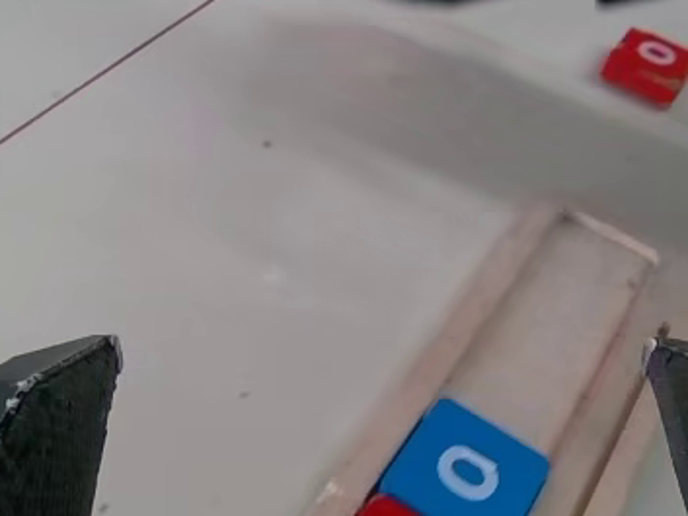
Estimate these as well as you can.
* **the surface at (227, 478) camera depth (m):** 0.167
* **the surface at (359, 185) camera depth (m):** 0.236
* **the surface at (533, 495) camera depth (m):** 0.174
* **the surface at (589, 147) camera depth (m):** 0.268
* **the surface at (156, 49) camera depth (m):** 0.262
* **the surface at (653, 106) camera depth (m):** 0.291
